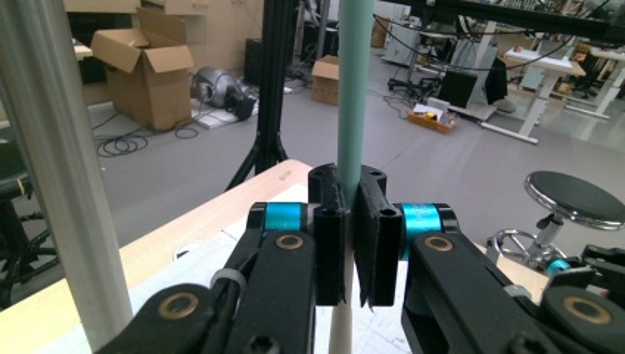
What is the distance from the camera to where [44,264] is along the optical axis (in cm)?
105.1

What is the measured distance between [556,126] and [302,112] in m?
2.817

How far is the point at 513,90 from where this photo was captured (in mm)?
4319

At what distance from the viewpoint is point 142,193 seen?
1.535 meters

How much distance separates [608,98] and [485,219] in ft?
11.559

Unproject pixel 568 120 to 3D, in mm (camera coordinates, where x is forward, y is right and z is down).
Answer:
(3726, 3001, -666)

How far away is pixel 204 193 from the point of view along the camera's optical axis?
1605 mm

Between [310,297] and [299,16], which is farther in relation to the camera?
[299,16]

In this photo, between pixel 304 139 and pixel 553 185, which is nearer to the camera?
pixel 553 185

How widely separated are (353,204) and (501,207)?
2.106 m

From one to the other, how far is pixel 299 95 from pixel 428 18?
1615 mm

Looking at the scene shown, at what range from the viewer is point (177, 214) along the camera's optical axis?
1.451 metres

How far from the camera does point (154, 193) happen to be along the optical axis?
154.7cm

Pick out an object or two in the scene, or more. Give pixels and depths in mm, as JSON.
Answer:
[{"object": "handle", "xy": [354, 89], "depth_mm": 83}]

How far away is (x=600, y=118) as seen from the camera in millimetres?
3973

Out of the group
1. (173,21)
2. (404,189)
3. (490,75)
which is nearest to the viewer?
(404,189)

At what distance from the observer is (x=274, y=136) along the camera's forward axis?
1.387m

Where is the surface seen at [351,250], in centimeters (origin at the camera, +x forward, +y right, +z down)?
(9.5, 1.2, 2.2)
